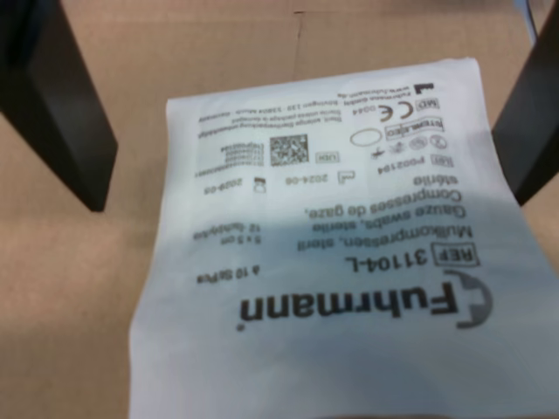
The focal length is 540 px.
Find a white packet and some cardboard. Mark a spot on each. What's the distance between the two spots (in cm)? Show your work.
White packet: pixel (350, 265), depth ~ 9.0 cm
Cardboard: pixel (74, 265), depth ~ 13.3 cm
Offset in the image plane ~ 6.3 cm
Depth offset = 13.3 - 9.0 = 4.3 cm
Straight-line distance = sqrt(offset in the image plane**2 + depth offset**2) = sqrt(6.3**2 + 4.3**2) = 7.6 cm
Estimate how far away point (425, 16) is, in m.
0.176
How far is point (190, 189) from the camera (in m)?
0.105
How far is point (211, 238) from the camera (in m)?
0.096
